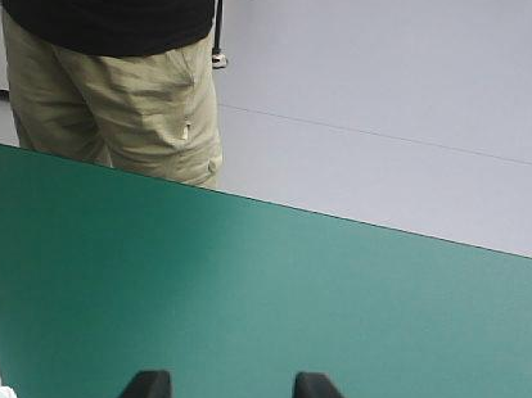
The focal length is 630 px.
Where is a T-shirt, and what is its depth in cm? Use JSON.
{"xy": [93, 13], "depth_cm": 84.8}
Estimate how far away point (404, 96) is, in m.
2.80
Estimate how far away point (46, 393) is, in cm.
55.8
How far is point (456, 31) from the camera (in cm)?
338.4
